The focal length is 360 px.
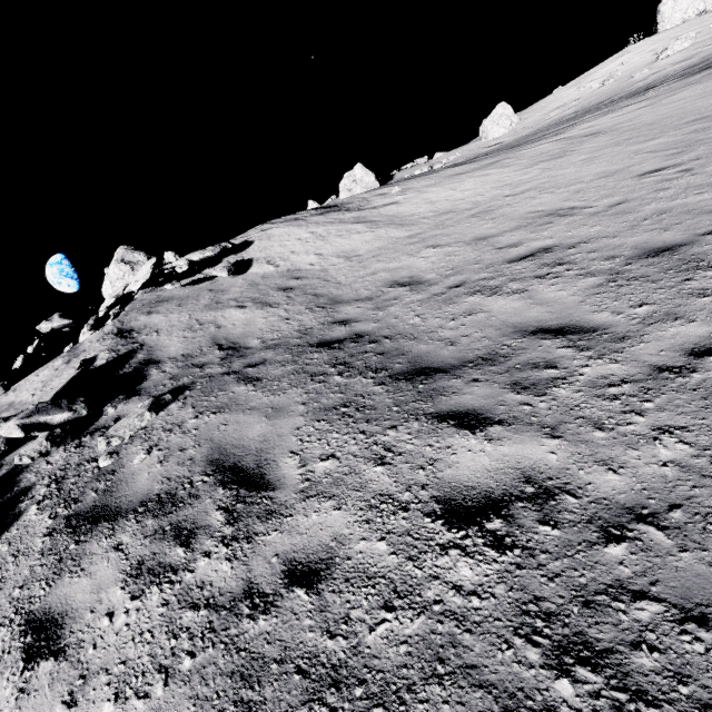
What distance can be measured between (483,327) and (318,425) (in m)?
2.87

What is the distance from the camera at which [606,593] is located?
2.06m

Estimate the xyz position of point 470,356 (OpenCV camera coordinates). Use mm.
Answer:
(1530, 7, 4777)

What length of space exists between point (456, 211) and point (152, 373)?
34.8 feet

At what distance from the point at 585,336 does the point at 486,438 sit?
2041mm

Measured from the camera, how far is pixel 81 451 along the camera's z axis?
209 inches

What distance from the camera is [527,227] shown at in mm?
8641

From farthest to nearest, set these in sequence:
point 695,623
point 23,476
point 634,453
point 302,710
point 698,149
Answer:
point 698,149 → point 23,476 → point 634,453 → point 302,710 → point 695,623

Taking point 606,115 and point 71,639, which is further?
point 606,115

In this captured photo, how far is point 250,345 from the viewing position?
7.40 meters

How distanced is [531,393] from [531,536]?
1.66 meters

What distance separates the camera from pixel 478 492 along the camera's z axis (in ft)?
9.46

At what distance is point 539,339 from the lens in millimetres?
4527

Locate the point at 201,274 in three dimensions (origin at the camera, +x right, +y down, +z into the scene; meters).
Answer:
(-6.08, -3.23, 14.05)

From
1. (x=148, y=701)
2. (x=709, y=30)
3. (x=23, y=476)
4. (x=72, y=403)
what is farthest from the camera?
(x=709, y=30)

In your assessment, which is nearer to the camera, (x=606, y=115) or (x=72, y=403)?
(x=72, y=403)

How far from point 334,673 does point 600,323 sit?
14.7 ft

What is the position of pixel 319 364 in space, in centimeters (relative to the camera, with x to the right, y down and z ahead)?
(-58, 13, 573)

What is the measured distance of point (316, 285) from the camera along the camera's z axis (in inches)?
390

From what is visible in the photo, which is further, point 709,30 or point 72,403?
point 709,30

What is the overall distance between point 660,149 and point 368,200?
11.7 metres

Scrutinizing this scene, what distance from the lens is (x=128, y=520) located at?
3818 millimetres

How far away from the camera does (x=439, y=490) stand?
118 inches
